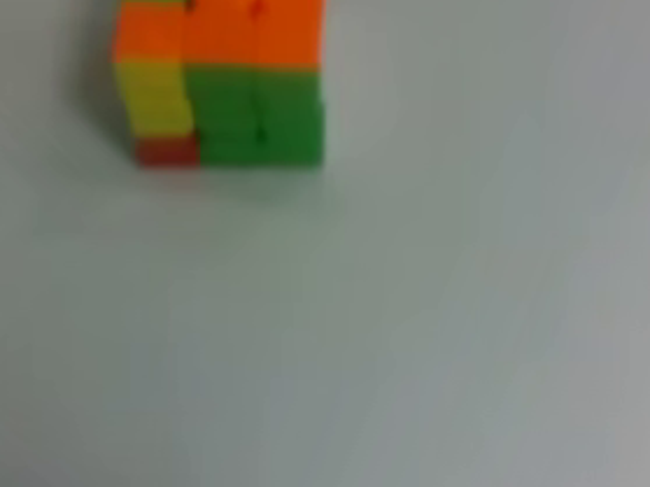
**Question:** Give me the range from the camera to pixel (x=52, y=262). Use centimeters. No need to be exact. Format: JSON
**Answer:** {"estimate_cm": 39}

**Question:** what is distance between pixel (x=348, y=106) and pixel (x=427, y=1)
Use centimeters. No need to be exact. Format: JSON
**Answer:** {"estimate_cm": 4}

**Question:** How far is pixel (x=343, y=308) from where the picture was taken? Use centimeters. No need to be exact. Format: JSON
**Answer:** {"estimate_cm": 39}

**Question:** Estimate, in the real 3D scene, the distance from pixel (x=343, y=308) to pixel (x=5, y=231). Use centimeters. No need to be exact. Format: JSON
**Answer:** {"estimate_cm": 10}

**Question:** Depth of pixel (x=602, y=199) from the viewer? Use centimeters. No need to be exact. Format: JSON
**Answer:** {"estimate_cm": 40}

